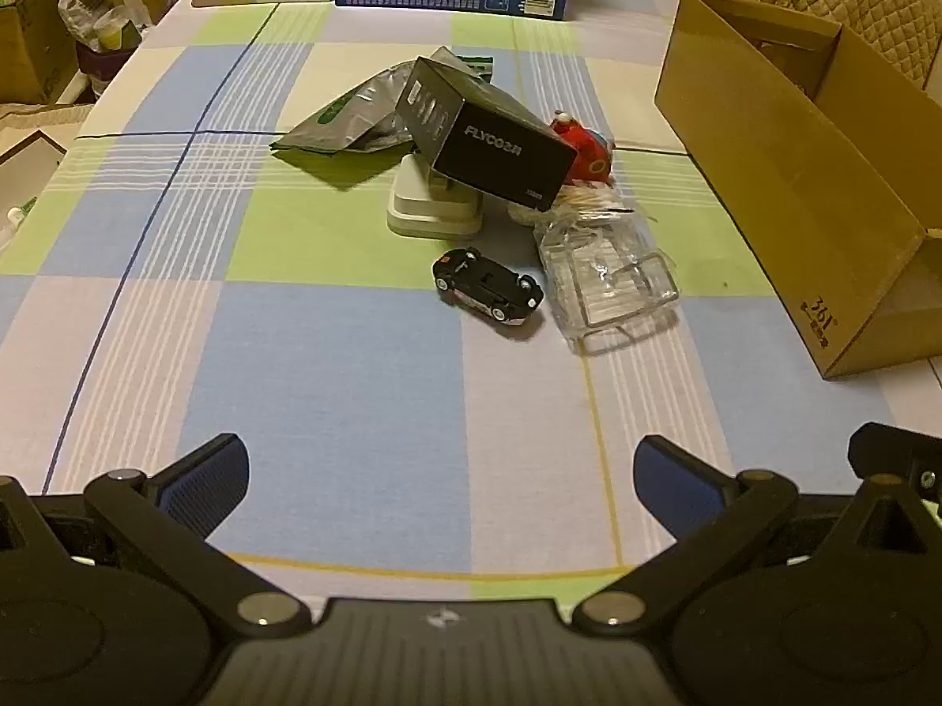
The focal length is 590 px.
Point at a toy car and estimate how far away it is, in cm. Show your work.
Location: (504, 293)
Endpoints: (438, 259), (534, 310)
Apparent size = sqrt((534 - 438)^2 + (310 - 259)^2) = 109 px
True size: about 6.6 cm
Depth = focal length * true size / apparent size = 590 * 6.6 / 109 = 35.7 cm
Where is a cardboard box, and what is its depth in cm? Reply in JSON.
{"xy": [894, 243], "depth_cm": 25.8}
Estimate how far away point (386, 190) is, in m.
0.43
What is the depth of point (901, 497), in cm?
6.9
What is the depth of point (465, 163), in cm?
31.8
